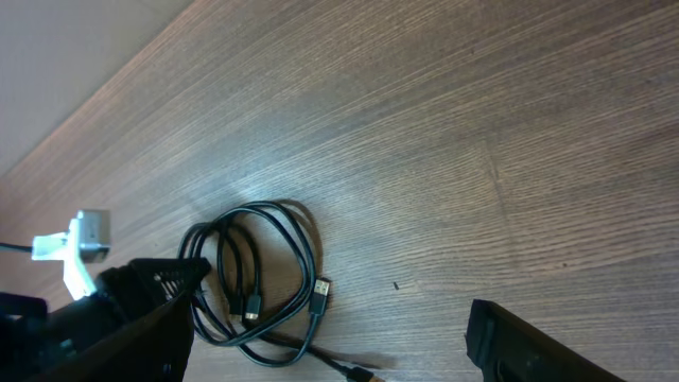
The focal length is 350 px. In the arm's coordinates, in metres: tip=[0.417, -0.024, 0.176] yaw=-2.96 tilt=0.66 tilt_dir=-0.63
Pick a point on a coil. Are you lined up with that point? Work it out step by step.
Coil: pixel (255, 278)
Where the gripper would land if lowered straight down: (452, 244)
Gap right in the picture: about -0.193 m
Gap up in the picture: about -0.048 m
Picture right, in the arm's axes = (cos(yaw), sin(yaw)) = (cos(-2.96), sin(-2.96)) = (-0.984, -0.181)
Picture up, in the arm's axes = (-sin(yaw), cos(yaw)) = (0.181, -0.984)
Move = gap right * picture right + gap up * picture up = -0.193 * (-0.984, -0.181) + (-0.048) * (0.181, -0.984) = (0.181, 0.082) m
Target = tip + move = (0.417, -0.024) + (0.181, 0.082) = (0.598, 0.058) m
Distance to move = sqrt(0.181^2 + 0.082^2) = 0.199 m
Lined up (within 0.02 m)? 0.199 >= 0.02, so no
